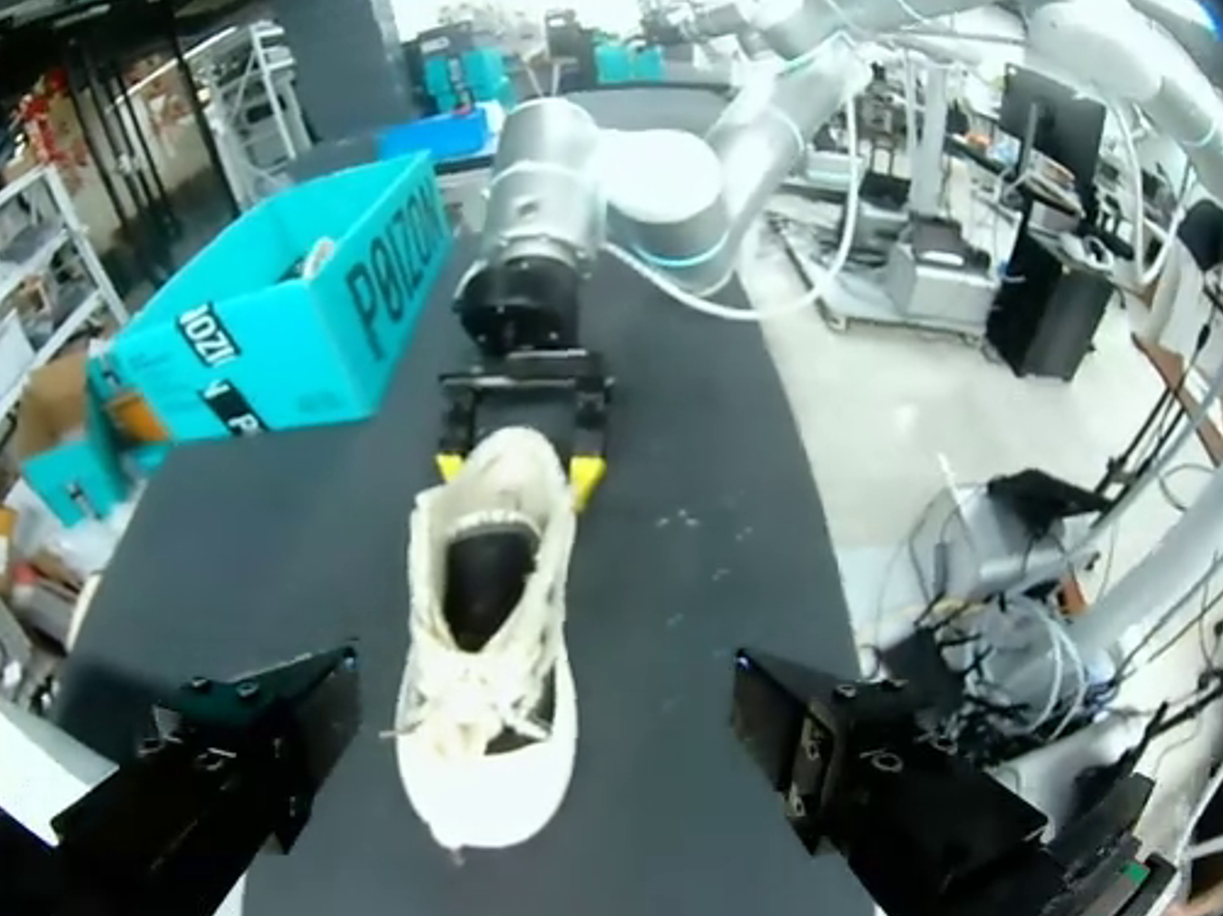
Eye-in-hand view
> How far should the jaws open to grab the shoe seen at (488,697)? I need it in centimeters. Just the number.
7.4
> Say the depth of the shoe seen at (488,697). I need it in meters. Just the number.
0.219
